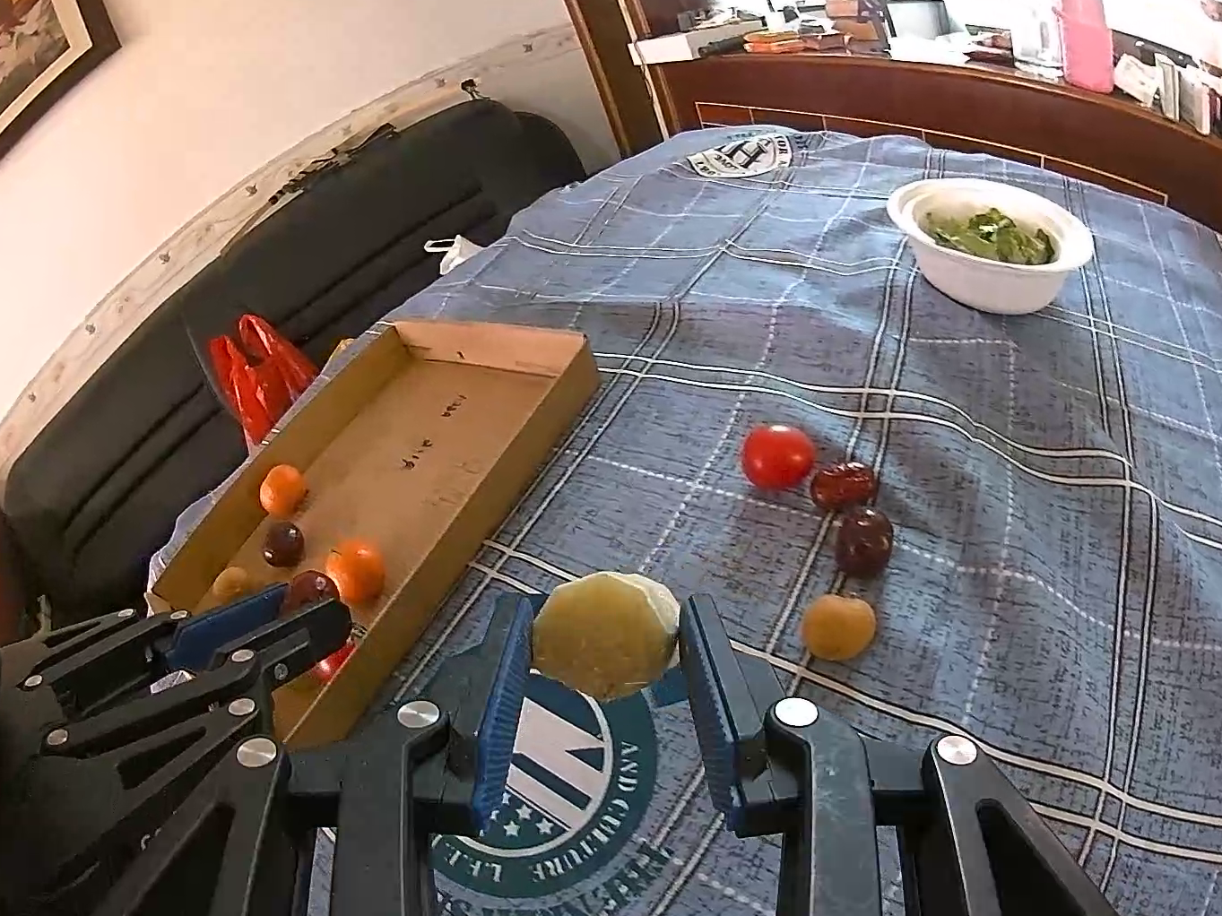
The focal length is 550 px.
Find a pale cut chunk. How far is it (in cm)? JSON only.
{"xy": [604, 633], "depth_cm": 11.4}
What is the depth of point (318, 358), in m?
1.120
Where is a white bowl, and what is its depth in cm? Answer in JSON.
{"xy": [1008, 289], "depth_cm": 25.4}
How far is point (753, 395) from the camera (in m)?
0.298
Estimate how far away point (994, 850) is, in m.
0.046
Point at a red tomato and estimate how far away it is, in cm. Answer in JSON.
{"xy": [778, 454], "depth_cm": 24.2}
